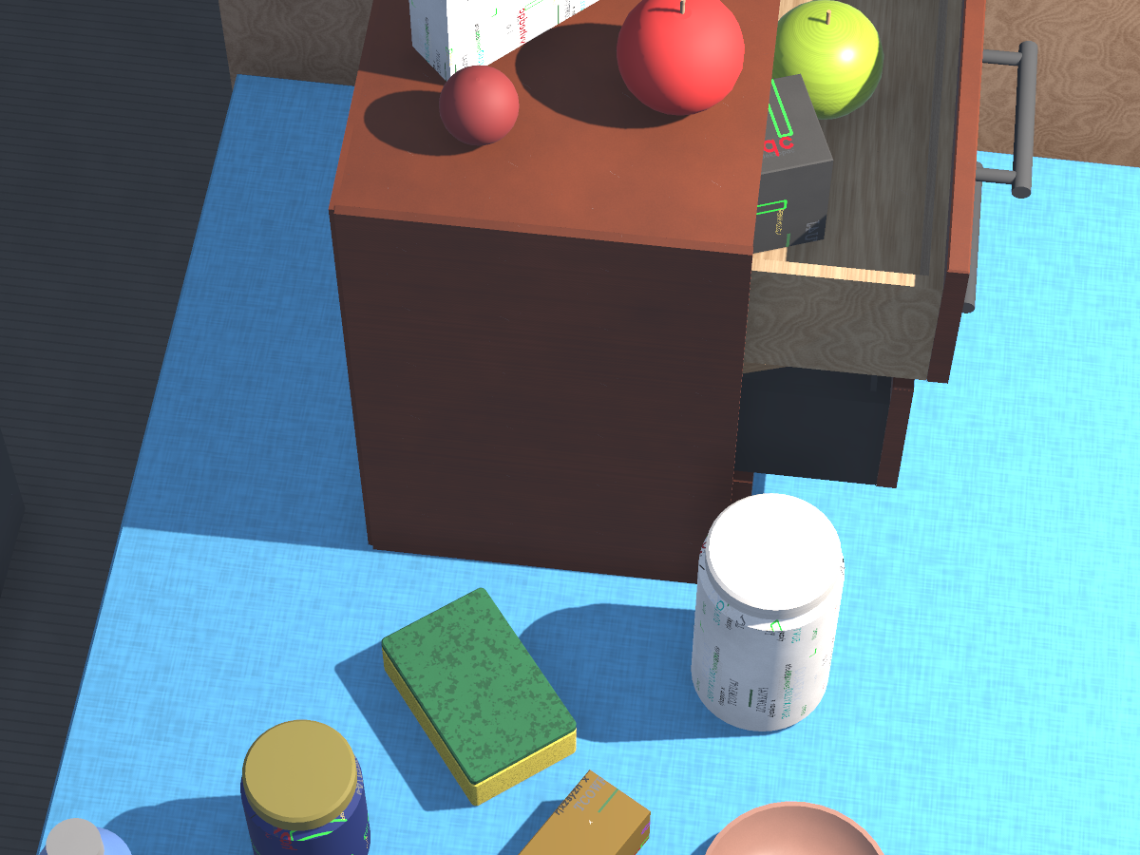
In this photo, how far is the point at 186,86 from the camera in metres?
2.868

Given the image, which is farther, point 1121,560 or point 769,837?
point 1121,560

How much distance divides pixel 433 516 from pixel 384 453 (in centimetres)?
7.2

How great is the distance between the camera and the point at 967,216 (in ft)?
4.976

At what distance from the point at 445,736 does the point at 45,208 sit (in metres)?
1.246

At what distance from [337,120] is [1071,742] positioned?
0.672 metres

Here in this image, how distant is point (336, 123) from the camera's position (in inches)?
78.28

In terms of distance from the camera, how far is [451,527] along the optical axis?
1.766 metres

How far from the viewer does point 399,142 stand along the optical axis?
153.4 cm

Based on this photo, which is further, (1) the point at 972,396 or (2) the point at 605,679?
(1) the point at 972,396

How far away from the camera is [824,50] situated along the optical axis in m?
1.635

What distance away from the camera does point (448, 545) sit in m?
1.785

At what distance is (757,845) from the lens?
5.511ft

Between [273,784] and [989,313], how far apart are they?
0.603m

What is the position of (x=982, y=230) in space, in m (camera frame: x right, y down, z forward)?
(0.281, -0.134, 1.937)

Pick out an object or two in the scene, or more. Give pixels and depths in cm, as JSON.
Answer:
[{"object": "sponge", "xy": [479, 695], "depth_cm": 170.3}, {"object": "jar", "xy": [304, 792], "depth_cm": 159.8}]

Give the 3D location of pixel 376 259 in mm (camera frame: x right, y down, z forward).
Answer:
(-104, -91, 1538)

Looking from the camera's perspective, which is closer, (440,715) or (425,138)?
(425,138)
